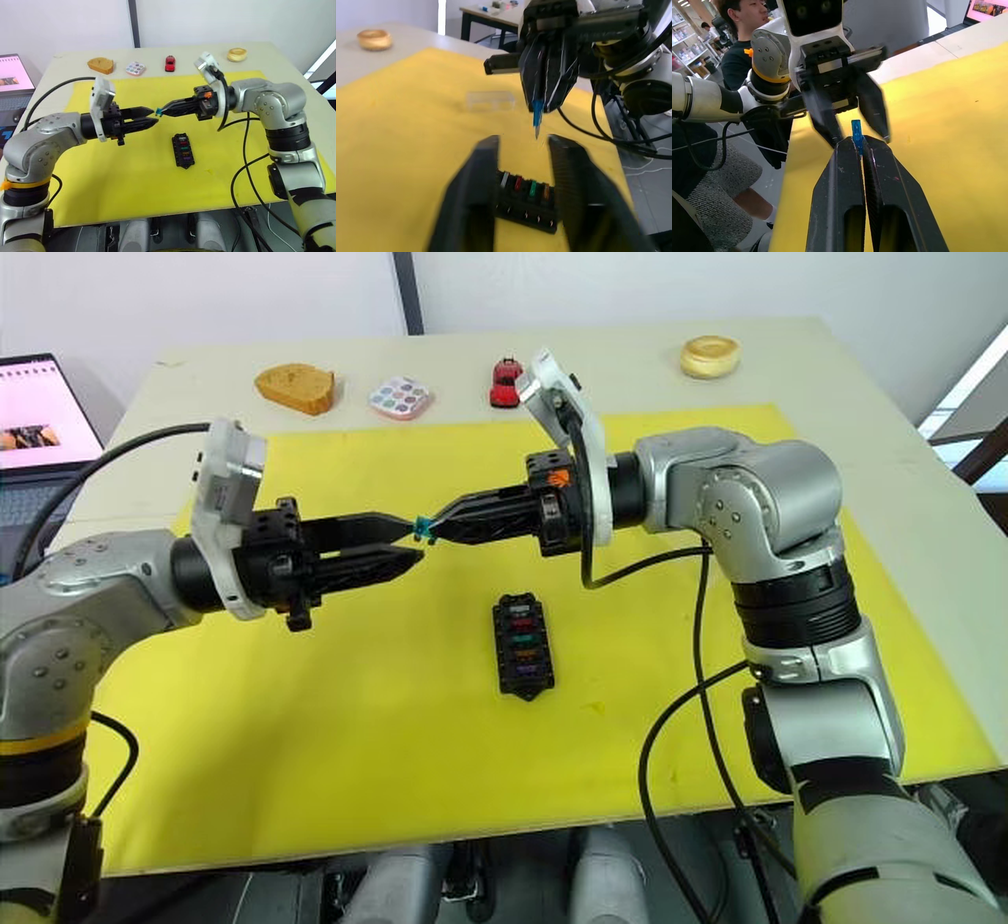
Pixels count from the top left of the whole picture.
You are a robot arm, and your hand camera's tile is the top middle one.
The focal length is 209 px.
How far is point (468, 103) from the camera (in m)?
0.388
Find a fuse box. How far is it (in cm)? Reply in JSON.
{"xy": [528, 202], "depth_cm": 22.9}
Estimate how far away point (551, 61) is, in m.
0.126
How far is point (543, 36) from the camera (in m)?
0.147
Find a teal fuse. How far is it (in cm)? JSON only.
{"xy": [537, 112], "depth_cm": 10.4}
